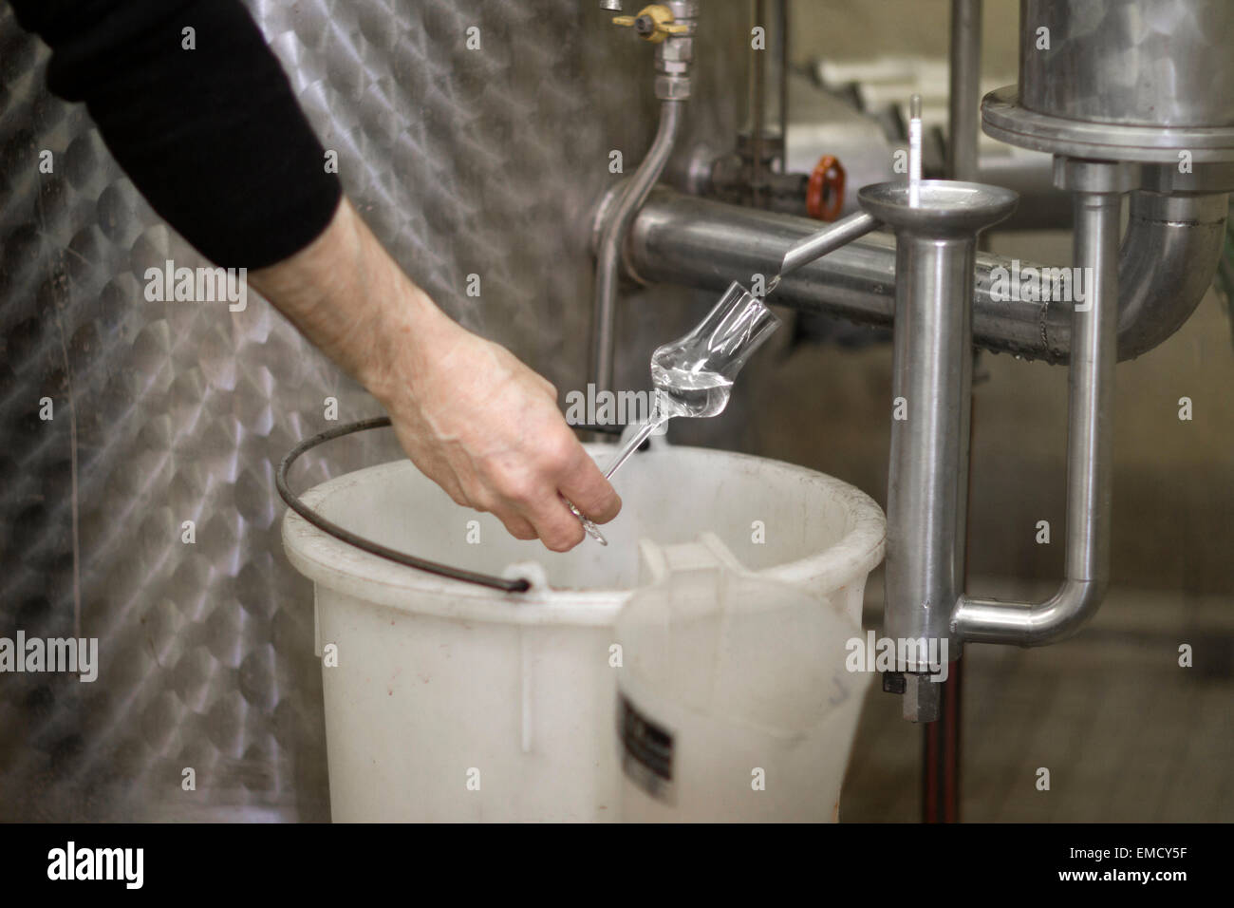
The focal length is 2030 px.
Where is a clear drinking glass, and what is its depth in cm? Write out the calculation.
Pixel: (700, 369)
Endpoints: (579, 518), (757, 298)
Size in pixels = √((757 - 579)² + (518 - 298)²) = 283 px
True size ≈ 17.6 cm
Distance = focal length × true size / size in pixels = 2030 × 17.6 / 283 = 126.2 cm
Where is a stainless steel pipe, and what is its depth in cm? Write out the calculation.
Pixel: (928, 414)
Endpoints: (917, 718), (939, 180)
Size in pixels = √((939 - 917)² + (718 - 180)²) = 538 px
True size ≈ 31.5 cm
Distance = focal length × true size / size in pixels = 2030 × 31.5 / 538 = 118.9 cm
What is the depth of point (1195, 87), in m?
1.147
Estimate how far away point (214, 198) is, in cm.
105.8
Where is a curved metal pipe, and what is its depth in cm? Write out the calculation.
Pixel: (1080, 452)
Endpoints: (1039, 645), (1117, 197)
Size in pixels = √((1117 - 1039)² + (645 - 197)²) = 455 px
True size ≈ 26.9 cm
Distance = focal length × true size / size in pixels = 2030 × 26.9 / 455 = 120.0 cm
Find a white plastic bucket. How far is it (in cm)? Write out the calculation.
Pixel: (534, 648)
Endpoints: (327, 707), (860, 494)
Size in pixels = √((860 - 327)² + (707 - 494)²) = 574 px
True size ≈ 34.2 cm
Distance = focal length × true size / size in pixels = 2030 × 34.2 / 574 = 121.0 cm
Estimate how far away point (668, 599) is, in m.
1.142
